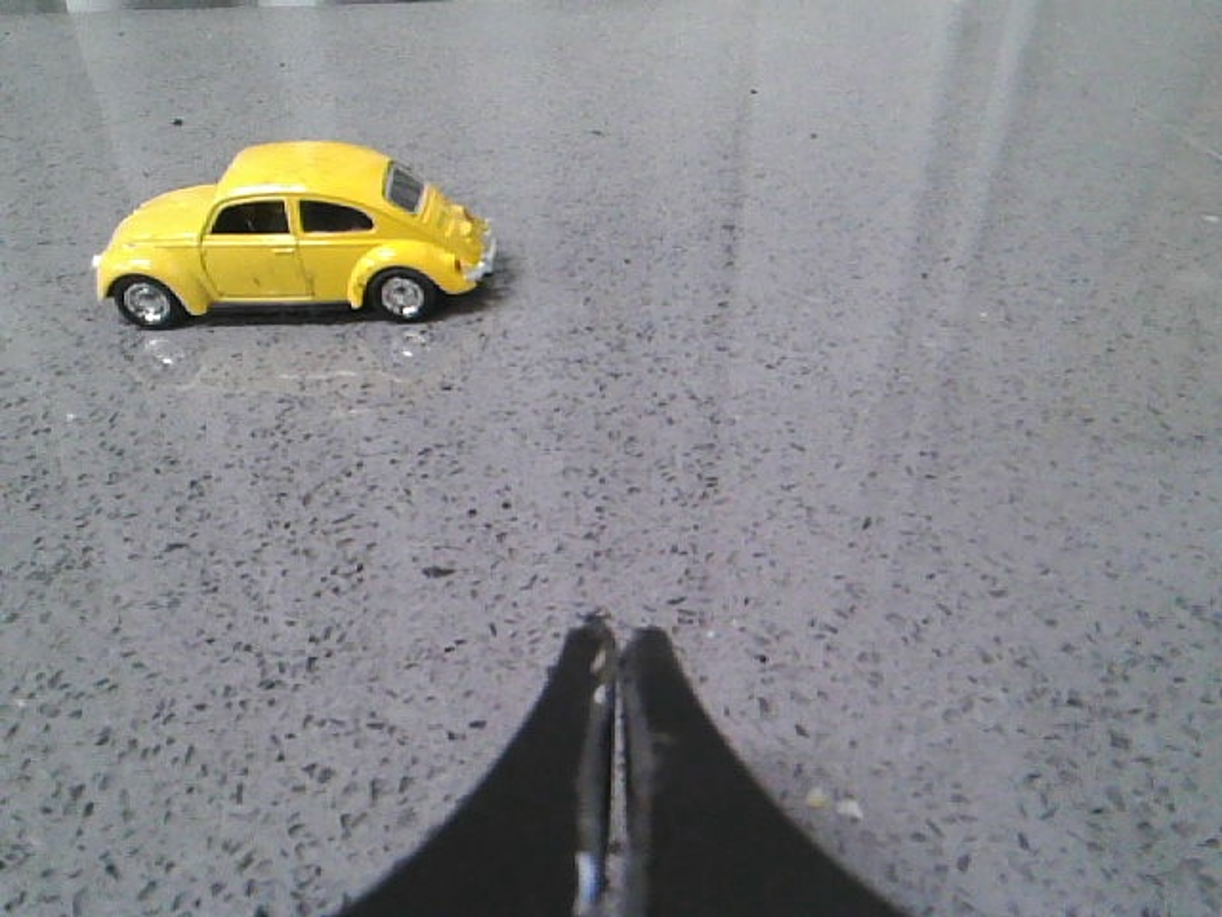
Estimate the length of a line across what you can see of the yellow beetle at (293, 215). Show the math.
Actual size ≈ 4.7 cm
Edges: (291, 142), (296, 302)
Size in the image = √((296 − 291)² + (302 − 142)²) = 160 px
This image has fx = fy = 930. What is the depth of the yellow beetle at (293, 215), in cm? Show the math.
Depth = focal length × actual size / size in the image = 930 × 4.7 / 160 = 27.3 cm
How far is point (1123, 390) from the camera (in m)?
0.24
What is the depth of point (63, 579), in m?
0.19
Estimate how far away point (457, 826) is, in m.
0.07
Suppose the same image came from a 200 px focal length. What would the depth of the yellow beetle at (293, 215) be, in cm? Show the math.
Depth = focal length × actual size / size in the image = 200 × 4.7 / 160 = 5.9 cm
